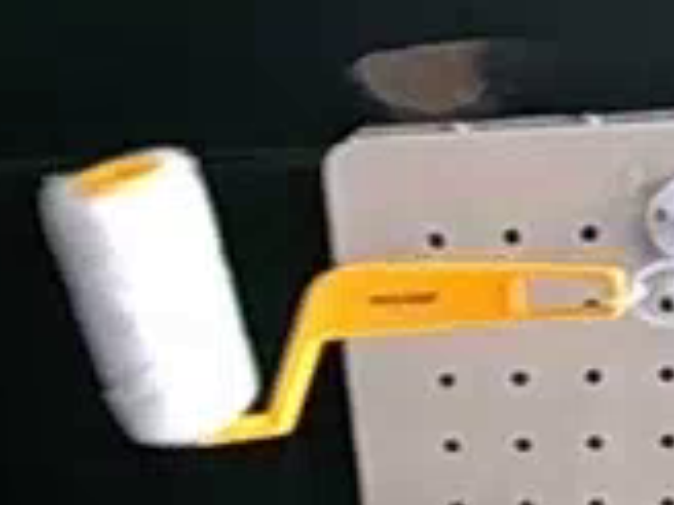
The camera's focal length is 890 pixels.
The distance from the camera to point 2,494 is 0.486 meters.
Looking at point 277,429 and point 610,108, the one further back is point 610,108.
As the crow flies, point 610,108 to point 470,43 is 0.063 meters.
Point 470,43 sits 0.364 meters from the camera.
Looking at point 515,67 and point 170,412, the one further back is point 515,67.
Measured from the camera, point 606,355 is 0.335 meters away.
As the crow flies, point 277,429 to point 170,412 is 0.038 meters.
